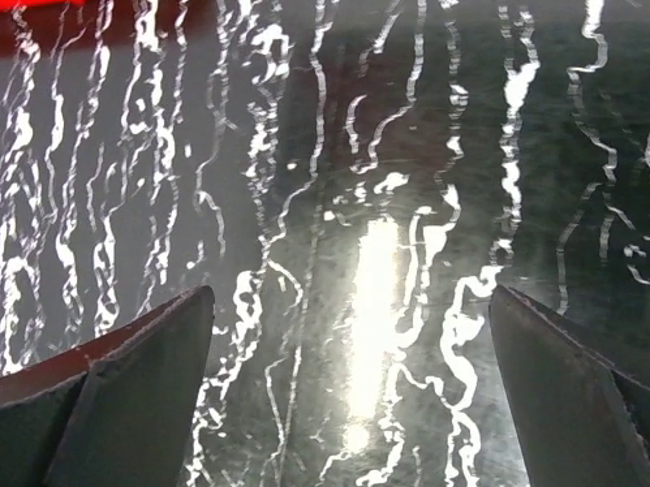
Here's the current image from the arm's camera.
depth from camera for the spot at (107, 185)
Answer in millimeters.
477 millimeters
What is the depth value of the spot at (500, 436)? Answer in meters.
0.320 meters
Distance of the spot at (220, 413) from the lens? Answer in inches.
16.8 inches
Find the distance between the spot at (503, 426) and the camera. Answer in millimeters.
319 millimeters
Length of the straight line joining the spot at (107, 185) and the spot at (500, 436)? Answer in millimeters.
391 millimeters
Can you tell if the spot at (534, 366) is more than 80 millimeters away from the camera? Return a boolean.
true
